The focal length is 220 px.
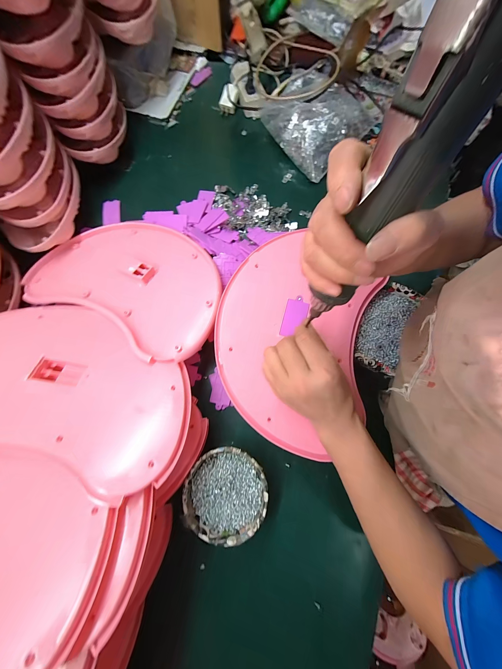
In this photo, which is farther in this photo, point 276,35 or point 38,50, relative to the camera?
point 276,35

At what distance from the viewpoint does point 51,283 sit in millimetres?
379

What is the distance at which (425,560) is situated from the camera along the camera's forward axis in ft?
0.702

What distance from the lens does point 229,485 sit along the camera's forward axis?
0.325 meters

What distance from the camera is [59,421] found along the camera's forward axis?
263 millimetres

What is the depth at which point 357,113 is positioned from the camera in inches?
18.70

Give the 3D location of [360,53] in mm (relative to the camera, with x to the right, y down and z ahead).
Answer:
(235, -603, 480)

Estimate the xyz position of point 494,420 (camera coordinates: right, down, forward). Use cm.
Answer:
(17.2, 6.1, 15.9)

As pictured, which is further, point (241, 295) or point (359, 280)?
point (241, 295)

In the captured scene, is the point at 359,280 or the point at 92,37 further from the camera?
the point at 92,37

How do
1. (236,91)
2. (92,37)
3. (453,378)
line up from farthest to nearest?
1. (236,91)
2. (92,37)
3. (453,378)

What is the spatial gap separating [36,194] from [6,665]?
542 millimetres

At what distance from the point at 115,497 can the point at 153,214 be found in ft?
1.560

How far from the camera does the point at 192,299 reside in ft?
1.257

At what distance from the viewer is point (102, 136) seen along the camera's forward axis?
432mm

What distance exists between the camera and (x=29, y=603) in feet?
0.645

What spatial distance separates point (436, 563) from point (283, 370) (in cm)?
23.3

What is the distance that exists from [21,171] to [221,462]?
1.765ft

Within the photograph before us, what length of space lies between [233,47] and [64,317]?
79.6 centimetres

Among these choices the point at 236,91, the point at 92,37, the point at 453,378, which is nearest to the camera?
the point at 453,378

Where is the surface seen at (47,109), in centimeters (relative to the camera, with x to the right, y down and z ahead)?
(-34.0, -37.7, 37.4)

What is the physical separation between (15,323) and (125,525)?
1.010 feet

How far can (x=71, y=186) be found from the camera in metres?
0.413
